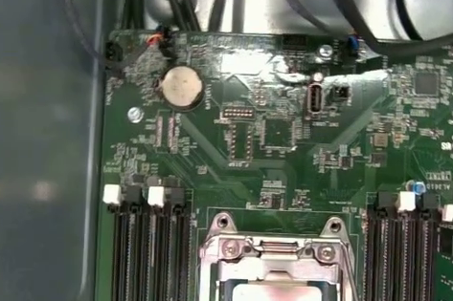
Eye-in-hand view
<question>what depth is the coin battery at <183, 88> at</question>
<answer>18.5 centimeters</answer>
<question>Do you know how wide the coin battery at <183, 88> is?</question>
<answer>2.2 centimeters</answer>
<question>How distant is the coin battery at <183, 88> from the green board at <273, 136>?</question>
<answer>5.0 centimeters</answer>
